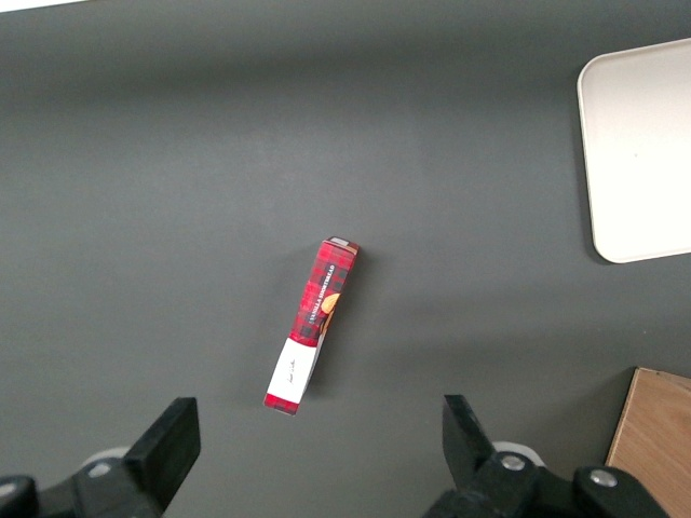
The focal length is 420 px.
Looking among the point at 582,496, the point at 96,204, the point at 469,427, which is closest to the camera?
the point at 582,496

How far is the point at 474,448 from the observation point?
10.8cm

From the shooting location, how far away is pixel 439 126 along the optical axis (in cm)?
54.6

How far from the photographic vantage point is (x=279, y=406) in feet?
1.666

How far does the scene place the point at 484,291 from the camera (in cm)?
56.5

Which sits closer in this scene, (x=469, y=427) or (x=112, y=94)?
(x=469, y=427)

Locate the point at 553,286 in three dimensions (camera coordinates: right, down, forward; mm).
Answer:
(276, 29, 562)

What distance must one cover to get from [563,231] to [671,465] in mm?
300

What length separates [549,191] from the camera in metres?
0.550

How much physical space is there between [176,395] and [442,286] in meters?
0.411

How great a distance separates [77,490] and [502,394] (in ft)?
1.883

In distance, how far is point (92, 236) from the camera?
57.7cm

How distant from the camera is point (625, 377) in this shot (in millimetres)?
569

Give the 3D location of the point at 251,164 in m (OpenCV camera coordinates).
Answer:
(-0.131, -0.134, 0.561)

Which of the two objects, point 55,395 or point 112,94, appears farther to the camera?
point 55,395

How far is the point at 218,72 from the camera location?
55.0 cm

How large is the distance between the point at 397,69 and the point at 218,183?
0.280 meters

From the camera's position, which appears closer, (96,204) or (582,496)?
(582,496)

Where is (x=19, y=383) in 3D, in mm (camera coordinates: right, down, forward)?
(-474, 172, 601)

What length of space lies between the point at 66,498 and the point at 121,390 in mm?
584

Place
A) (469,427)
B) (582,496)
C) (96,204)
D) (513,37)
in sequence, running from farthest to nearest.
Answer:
(96,204), (513,37), (469,427), (582,496)

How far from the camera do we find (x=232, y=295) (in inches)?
22.78

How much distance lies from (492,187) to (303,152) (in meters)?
0.254
